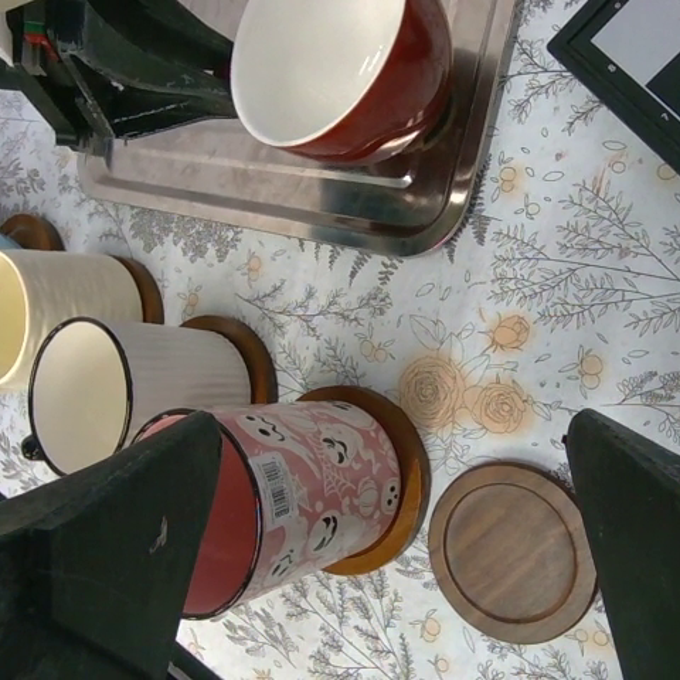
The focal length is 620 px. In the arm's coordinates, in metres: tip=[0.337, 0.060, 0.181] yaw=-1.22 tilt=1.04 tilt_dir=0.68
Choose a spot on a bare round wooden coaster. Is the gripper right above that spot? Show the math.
Bare round wooden coaster: at (509, 551)
Spot straight below the gripper: (572, 407)
Gap right in the picture ≈ -0.032 m
Gap up in the picture ≈ -0.073 m
Picture right, in the arm's axes = (cos(yaw), sin(yaw)) = (cos(-1.22), sin(-1.22)) = (0.344, -0.939)
Picture up, in the arm's axes = (-sin(yaw), cos(yaw)) = (0.939, 0.344)
Move = gap right · picture right + gap up · picture up = -0.032 · (0.344, -0.939) + (-0.073) · (0.939, 0.344) = (-0.080, 0.005) m
New position = tip + move = (0.337, 0.060) + (-0.080, 0.005) = (0.257, 0.065) m
Distance to move = √((-0.080)² + 0.005²) = 0.080 m
Lined up (within 0.02 m)? 0.080 ≥ 0.02, so no
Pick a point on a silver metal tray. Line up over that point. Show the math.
Silver metal tray: at (197, 170)
Spot straight below the gripper: (572, 407)
Gap right in the picture ≈ -0.259 m
Gap up in the picture ≈ 0.167 m
Picture right, in the arm's axes = (cos(yaw), sin(yaw)) = (cos(-1.22), sin(-1.22)) = (0.344, -0.939)
Picture up, in the arm's axes = (-sin(yaw), cos(yaw)) = (0.939, 0.344)
Move = gap right · picture right + gap up · picture up = -0.259 · (0.344, -0.939) + 0.167 · (0.939, 0.344) = (0.068, 0.301) m
New position = tip + move = (0.337, 0.060) + (0.068, 0.301) = (0.405, 0.361) m
Distance to move = √(0.068² + 0.301²) = 0.309 m
Lined up to begin with (within 0.02 m)? 0.309 ≥ 0.02, so no
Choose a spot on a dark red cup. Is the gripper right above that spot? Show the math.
Dark red cup: at (343, 63)
Spot straight below the gripper: (572, 407)
Gap right in the picture ≈ -0.100 m
Gap up in the picture ≈ 0.179 m
Picture right, in the arm's axes = (cos(yaw), sin(yaw)) = (cos(-1.22), sin(-1.22)) = (0.344, -0.939)
Picture up, in the arm's axes = (-sin(yaw), cos(yaw)) = (0.939, 0.344)
Move = gap right · picture right + gap up · picture up = -0.100 · (0.344, -0.939) + 0.179 · (0.939, 0.344) = (0.134, 0.155) m
New position = tip + move = (0.337, 0.060) + (0.134, 0.155) = (0.471, 0.215) m
Distance to move = √(0.134² + 0.155²) = 0.205 m
Lined up (within 0.02 m)? 0.205 ≥ 0.02, so no
